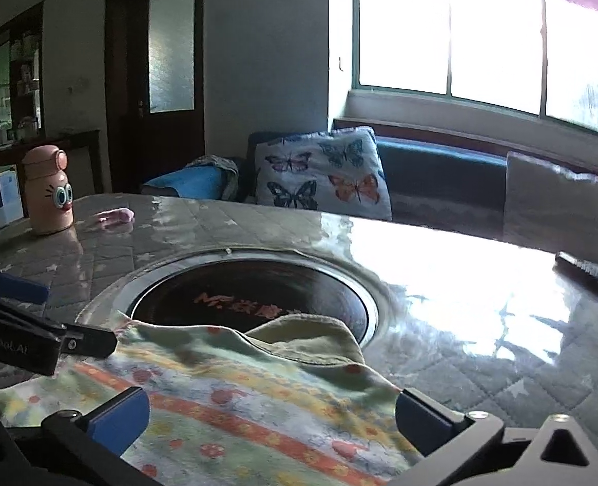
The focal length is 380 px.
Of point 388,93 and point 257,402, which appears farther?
point 388,93

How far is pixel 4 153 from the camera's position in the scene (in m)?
2.300

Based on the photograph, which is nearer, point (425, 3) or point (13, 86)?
point (425, 3)

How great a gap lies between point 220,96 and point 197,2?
68.9 centimetres

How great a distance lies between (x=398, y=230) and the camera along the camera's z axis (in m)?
0.606

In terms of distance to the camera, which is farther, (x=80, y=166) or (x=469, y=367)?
(x=80, y=166)

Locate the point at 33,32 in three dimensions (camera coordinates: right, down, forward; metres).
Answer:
(-2.361, -2.100, 2.513)

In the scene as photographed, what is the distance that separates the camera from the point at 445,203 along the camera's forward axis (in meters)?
1.805

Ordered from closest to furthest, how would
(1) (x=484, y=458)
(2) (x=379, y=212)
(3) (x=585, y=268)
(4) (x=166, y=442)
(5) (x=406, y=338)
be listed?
(1) (x=484, y=458) < (4) (x=166, y=442) < (5) (x=406, y=338) < (3) (x=585, y=268) < (2) (x=379, y=212)

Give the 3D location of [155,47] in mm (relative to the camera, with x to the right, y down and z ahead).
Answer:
(-1056, -1551, 2529)

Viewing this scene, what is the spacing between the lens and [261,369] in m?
0.237

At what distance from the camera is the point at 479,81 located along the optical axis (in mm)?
2322

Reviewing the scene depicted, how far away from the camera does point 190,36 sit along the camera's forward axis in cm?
244.1

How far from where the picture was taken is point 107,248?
49.4 cm

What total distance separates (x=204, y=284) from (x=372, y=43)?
2657 mm

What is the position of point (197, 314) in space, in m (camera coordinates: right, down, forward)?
(-0.096, 0.067, 0.349)

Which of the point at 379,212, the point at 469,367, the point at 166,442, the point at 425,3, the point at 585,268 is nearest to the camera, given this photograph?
the point at 166,442

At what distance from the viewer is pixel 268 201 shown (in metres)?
1.682

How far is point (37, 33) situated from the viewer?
2511mm

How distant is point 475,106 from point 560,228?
1.152 metres

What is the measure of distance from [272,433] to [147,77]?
298.5 cm

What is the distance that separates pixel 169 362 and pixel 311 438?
11.7 cm

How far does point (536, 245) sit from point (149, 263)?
169.5 centimetres
